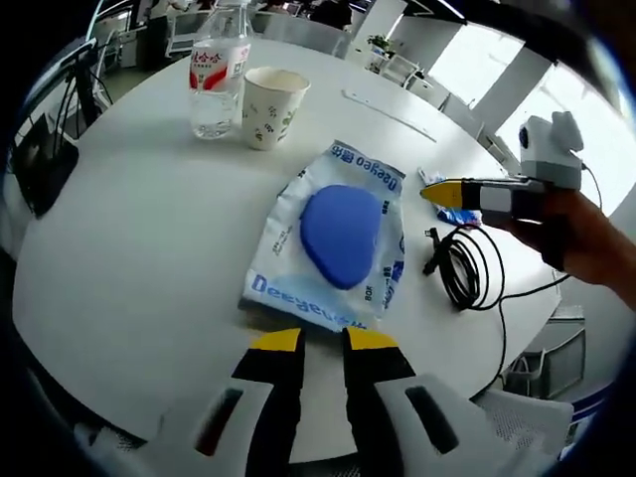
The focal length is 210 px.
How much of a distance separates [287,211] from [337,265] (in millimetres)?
61

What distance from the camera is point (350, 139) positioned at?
0.291 meters

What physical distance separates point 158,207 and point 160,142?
0.098m

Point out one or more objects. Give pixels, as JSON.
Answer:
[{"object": "round white worktop", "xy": [128, 229]}, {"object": "coiled black cable", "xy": [467, 268]}, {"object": "red label", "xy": [215, 71]}]

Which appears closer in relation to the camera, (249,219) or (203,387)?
(203,387)

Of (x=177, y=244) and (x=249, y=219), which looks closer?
(x=177, y=244)

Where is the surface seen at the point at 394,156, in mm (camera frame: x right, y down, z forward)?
(115, -133, 317)

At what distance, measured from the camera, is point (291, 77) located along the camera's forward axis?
182 millimetres

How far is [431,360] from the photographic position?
0.525 ft

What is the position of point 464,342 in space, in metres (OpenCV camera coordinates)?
(0.166, 0.125, 0.185)

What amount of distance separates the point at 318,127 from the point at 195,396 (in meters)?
0.331

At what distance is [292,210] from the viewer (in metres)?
0.176

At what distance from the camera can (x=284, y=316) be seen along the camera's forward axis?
139 millimetres

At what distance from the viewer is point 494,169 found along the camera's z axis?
2.678 feet

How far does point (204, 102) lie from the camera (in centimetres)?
15.2

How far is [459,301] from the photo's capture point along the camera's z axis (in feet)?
0.647

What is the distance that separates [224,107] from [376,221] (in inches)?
7.75

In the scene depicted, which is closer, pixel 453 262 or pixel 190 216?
pixel 190 216
